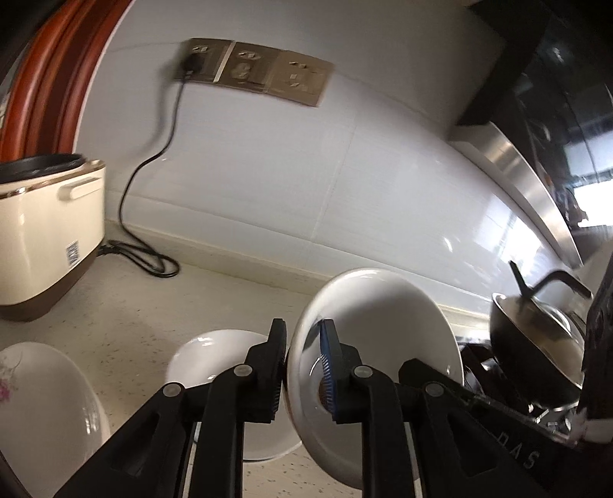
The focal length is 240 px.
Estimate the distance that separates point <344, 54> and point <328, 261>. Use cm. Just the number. 35.8
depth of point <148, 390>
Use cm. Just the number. 15.6
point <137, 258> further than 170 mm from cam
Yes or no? yes
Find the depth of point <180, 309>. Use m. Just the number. 0.270
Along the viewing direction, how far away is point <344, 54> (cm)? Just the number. 27.3
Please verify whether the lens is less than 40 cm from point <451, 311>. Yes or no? no
